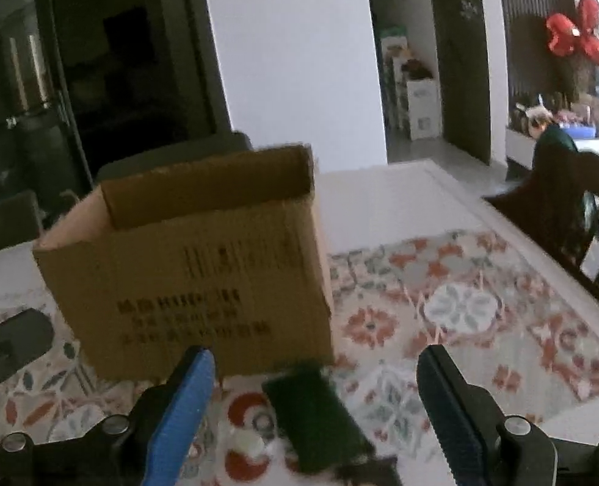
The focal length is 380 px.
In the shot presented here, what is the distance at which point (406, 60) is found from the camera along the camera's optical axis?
338.6cm

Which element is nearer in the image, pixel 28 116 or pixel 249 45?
pixel 249 45

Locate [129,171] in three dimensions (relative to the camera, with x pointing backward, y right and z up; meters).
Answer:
(-0.742, -0.367, 0.155)

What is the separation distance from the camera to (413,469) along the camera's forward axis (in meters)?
0.20

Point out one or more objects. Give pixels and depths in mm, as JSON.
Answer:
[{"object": "open cardboard box", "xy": [187, 261], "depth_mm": 247}, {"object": "counter", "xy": [432, 207], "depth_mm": 528}, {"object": "patterned tile-print mat", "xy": [463, 309], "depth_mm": 331}, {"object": "dark green packet", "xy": [316, 423], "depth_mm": 244}]

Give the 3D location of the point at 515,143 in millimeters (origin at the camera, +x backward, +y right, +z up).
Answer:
(-2094, 1388, 652)

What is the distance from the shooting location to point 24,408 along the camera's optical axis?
290 mm

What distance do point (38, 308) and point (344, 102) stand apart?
126.2 cm

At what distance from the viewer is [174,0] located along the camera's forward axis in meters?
1.26

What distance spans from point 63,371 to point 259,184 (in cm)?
29.9

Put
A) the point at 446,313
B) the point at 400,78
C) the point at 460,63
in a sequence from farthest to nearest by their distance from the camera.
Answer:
the point at 400,78
the point at 460,63
the point at 446,313

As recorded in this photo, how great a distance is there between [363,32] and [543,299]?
127.9 centimetres

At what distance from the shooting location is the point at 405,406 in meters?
0.25

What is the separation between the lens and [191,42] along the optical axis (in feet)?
4.38

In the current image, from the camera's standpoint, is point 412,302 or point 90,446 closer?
point 90,446

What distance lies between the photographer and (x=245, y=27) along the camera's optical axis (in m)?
1.22

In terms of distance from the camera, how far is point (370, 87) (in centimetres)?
136.8

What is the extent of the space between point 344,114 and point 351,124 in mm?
50
